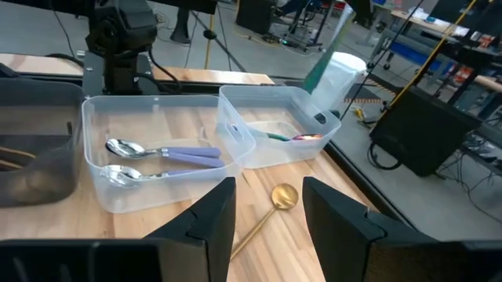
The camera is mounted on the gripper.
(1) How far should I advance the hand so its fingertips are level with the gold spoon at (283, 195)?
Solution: The forward distance from the fingertips along the gripper's axis to the gold spoon at (283, 195) is 8.8 in.
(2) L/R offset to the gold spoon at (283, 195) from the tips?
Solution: Relative to the jaws, the side-to-side position of the gold spoon at (283, 195) is 1.5 in to the right.
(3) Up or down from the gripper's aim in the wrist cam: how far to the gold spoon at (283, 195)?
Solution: In the tool frame, the up-or-down offset from the tool line to the gold spoon at (283, 195) is 5.8 in down.
